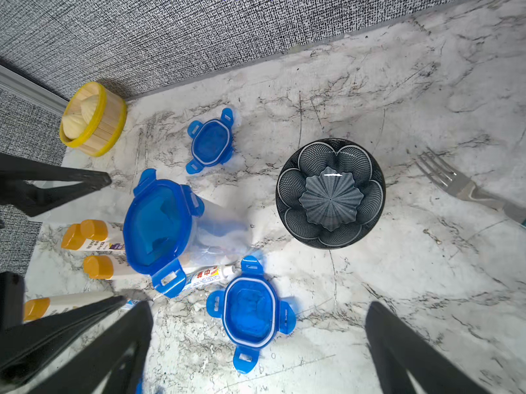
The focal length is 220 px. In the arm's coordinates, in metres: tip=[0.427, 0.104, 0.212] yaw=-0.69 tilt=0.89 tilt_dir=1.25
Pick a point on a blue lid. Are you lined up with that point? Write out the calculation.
Blue lid: pixel (212, 145)
Going straight down, the gripper lands at: (329, 291)
Offset right in the image ~ -0.187 m
Offset up in the image ~ 0.226 m
Image right, in the arm's axes = (cos(yaw), sin(yaw)) = (cos(-0.69), sin(-0.69)) = (0.771, -0.637)
Image up, in the arm's axes = (-sin(yaw), cos(yaw)) = (0.637, 0.771)
Move = offset right * image right + offset up * image up = -0.187 * (0.771, -0.637) + 0.226 * (0.637, 0.771) = (0.000, 0.293) m
New position = tip + move = (0.427, 0.104) + (0.000, 0.293) = (0.427, 0.397) m
Length of the move = sqrt(0.000**2 + 0.293**2) = 0.293 m
Lined up (within 0.02 m)? 0.293 >= 0.02, so no
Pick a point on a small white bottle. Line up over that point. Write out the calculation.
Small white bottle: pixel (58, 304)
Going straight down, the gripper lands at: (329, 291)
Offset right in the image ~ -0.395 m
Offset up in the image ~ -0.026 m
Image right, in the arm's axes = (cos(yaw), sin(yaw)) = (cos(-0.69), sin(-0.69)) = (0.771, -0.637)
Image up, in the arm's axes = (-sin(yaw), cos(yaw)) = (0.637, 0.771)
Move = offset right * image right + offset up * image up = -0.395 * (0.771, -0.637) + (-0.026) * (0.637, 0.771) = (-0.321, 0.232) m
New position = tip + move = (0.427, 0.104) + (-0.321, 0.232) = (0.106, 0.336) m
Length of the move = sqrt((-0.321)**2 + 0.232**2) = 0.396 m
Already lined up (within 0.02 m)? 0.396 >= 0.02, so no
